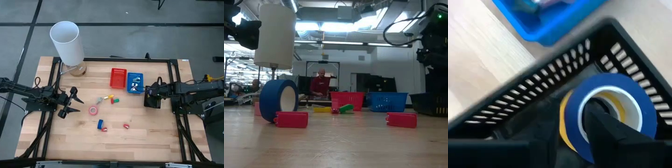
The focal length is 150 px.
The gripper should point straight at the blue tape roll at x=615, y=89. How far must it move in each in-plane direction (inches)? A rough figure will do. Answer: 1 to the right, 1 up
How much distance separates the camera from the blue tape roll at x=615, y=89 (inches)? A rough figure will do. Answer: 4
